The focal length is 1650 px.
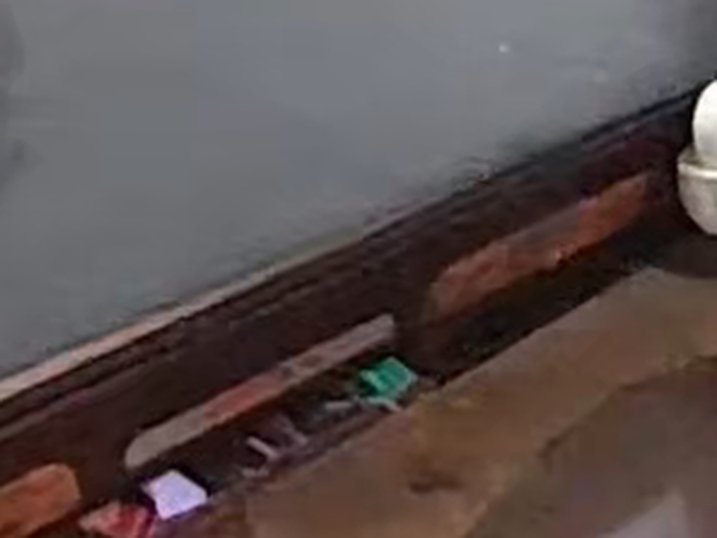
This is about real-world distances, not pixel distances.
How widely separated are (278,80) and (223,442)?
7.30 inches

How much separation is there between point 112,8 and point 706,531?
41.3cm

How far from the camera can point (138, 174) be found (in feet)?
2.54

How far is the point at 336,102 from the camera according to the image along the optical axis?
0.83m

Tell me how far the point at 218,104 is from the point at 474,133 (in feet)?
0.41

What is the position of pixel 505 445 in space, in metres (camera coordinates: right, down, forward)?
(0.069, 0.082, 0.772)

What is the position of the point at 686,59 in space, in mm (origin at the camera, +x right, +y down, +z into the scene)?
(176, -113, 872)

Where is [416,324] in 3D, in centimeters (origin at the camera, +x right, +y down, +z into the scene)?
(2.8, 2.7, 79.8)

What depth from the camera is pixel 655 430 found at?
2.550 feet

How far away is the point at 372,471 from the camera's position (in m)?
0.76

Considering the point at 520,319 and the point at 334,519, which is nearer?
the point at 334,519

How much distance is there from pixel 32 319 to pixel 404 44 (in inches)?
10.78

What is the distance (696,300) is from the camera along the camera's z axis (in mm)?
866

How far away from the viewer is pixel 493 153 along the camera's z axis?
0.81 m

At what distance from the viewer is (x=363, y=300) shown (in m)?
0.77

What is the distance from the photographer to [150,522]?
749 millimetres

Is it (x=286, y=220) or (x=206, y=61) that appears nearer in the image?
(x=286, y=220)

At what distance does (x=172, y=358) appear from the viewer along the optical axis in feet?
2.30

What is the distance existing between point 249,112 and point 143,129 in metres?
0.05

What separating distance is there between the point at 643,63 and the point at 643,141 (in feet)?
0.14
